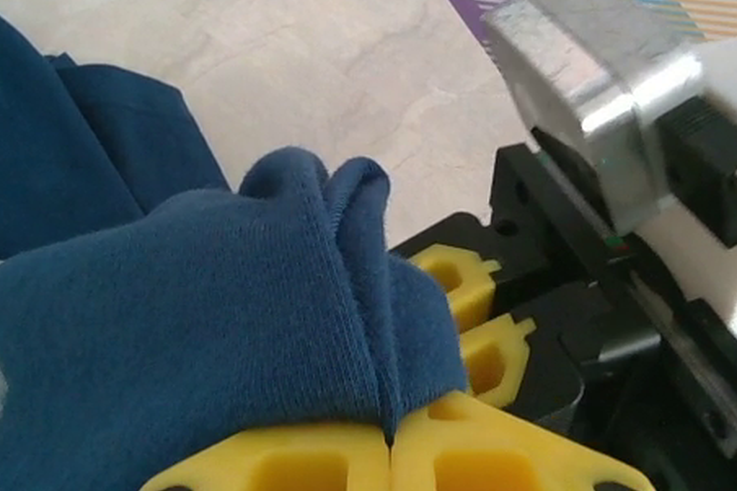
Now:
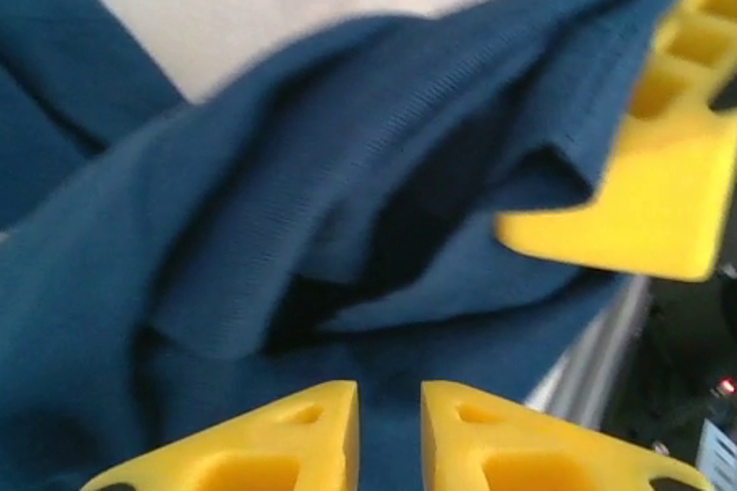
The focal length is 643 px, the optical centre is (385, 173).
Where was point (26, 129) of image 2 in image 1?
[105, 203]
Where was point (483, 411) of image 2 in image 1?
on the gripper
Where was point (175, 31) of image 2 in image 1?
[237, 135]
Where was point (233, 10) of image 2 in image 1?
[290, 125]
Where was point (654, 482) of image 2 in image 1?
on the gripper
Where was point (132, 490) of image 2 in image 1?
on the gripper
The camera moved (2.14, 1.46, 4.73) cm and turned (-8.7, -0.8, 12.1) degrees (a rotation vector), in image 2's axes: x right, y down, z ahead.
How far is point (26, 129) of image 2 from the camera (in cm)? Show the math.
Same point in image 1: (105, 203)
Lens distortion: small
Without the rotation = (105, 203) rotated by (8.7, 0.8, -12.1) degrees = (118, 163)
Disparity in x = 118 - 26 = 92 px
Pixels from centre = 118 - 385 = -267 px
Depth = (focal length * move right - pixels from centre * move ahead) / disparity = (643 * 2.14 - (-267) * 4.73) / 92 = (1376.02 - (-1262.91)) / 92 = 2638.93 / 92 = 28.7 cm
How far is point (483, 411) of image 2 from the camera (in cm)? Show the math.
Same point in image 1: it moves with the camera, so can't triangulate
Depth ~ 8.0 cm
